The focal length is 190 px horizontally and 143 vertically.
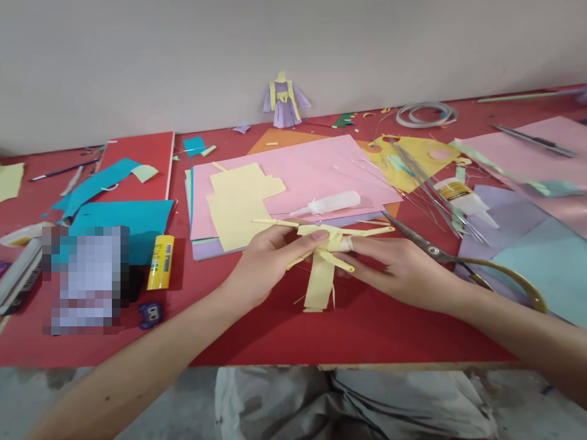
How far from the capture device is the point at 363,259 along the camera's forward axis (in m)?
0.194

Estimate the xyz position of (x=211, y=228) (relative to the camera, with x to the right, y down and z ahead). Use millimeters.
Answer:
(-129, 19, 288)

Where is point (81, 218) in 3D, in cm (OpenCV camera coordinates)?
(-37.1, -0.4, 29.7)

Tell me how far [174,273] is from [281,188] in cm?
23.9

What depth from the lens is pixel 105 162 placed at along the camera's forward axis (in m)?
0.362

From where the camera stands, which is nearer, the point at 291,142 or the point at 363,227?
the point at 363,227

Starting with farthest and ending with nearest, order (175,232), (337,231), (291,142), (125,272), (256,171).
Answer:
(291,142) → (256,171) → (175,232) → (125,272) → (337,231)

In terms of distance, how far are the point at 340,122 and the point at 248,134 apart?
0.197 metres

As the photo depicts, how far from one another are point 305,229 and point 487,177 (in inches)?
12.96

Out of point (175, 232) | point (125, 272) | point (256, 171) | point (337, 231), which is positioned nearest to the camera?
point (337, 231)

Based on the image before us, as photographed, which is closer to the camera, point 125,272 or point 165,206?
point 125,272

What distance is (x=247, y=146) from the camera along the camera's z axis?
0.389 m

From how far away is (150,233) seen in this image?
11.27 inches

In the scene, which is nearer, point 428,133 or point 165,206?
point 165,206

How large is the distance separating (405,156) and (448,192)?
11.5 cm

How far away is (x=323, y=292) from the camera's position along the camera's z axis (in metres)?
0.208

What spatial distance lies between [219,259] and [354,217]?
21.5 cm

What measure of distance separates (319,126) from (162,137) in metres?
0.349

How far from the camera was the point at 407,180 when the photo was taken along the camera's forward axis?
33.0cm

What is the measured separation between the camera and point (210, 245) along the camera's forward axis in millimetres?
275

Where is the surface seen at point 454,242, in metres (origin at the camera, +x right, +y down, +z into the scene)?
(0.209, 0.040, 0.279)

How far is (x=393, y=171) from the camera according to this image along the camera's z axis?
0.340 m

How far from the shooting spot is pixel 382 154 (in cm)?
36.3
